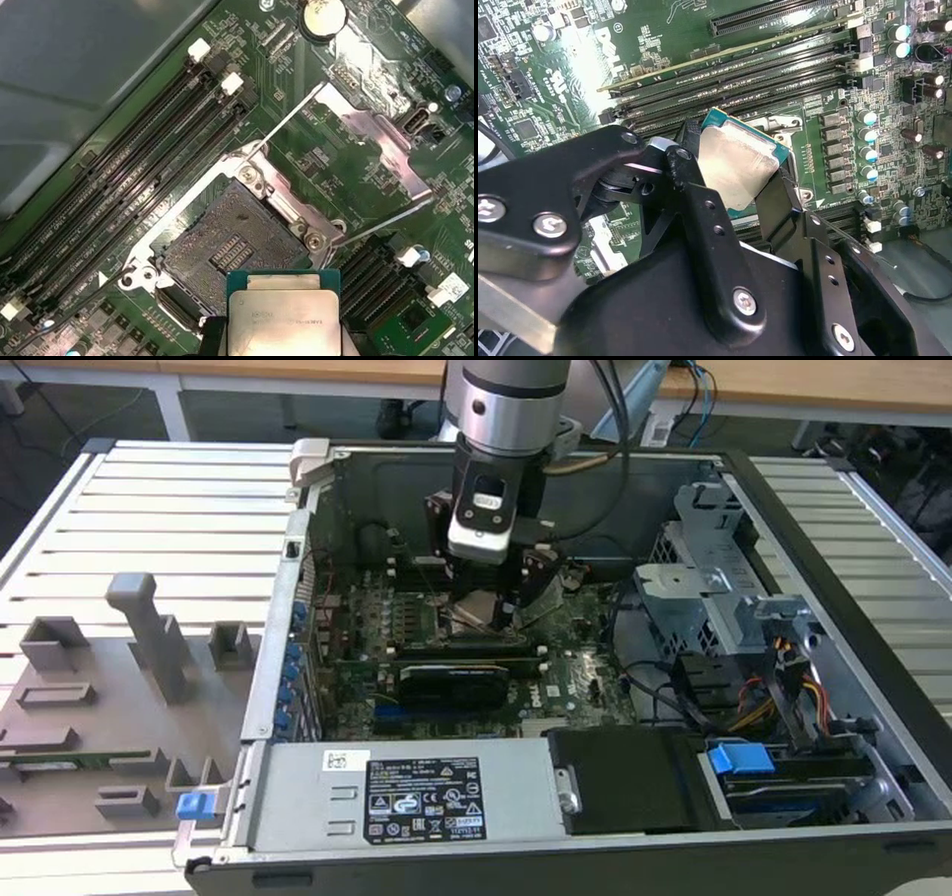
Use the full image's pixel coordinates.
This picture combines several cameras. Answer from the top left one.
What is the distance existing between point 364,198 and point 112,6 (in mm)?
139

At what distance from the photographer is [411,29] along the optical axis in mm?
185

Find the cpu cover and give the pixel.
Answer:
[376, 136]

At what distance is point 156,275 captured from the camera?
0.636 feet

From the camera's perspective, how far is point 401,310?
187 mm

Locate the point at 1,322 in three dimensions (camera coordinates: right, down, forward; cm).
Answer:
(-12.1, 7.4, 20.6)

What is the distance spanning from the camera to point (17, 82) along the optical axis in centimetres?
11.9

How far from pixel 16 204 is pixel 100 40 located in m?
0.107

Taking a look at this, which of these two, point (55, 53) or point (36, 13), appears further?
point (55, 53)

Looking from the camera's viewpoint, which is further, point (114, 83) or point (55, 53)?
point (114, 83)

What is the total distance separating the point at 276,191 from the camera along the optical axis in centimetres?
18.6

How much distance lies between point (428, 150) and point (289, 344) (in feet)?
0.383

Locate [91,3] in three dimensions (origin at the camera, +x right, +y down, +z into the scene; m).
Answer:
(-0.042, -0.051, 0.116)

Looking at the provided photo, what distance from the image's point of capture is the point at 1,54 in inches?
4.11

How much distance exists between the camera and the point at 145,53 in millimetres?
175

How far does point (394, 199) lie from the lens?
0.192m

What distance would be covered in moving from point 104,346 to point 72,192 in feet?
0.265

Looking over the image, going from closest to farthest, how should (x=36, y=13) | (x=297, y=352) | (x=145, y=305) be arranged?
1. (x=36, y=13)
2. (x=297, y=352)
3. (x=145, y=305)
